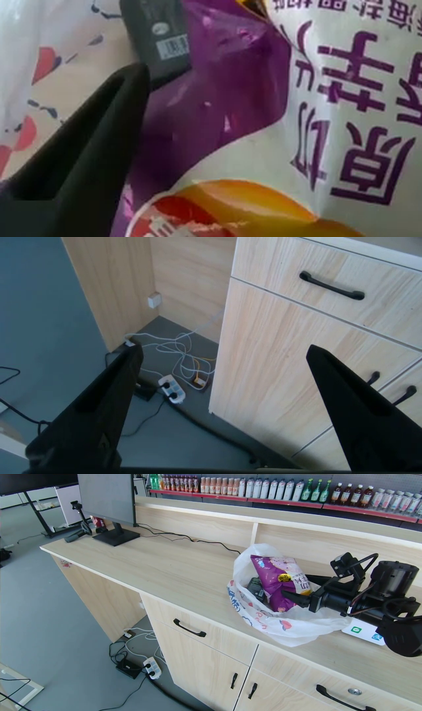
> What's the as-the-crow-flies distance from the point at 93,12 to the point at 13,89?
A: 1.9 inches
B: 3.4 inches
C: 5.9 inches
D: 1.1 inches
A
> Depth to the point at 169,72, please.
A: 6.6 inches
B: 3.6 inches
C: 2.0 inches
A
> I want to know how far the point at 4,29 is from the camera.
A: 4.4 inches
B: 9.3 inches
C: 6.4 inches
C
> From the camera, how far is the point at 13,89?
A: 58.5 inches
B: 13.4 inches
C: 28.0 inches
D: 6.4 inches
D
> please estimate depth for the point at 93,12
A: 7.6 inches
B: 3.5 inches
A
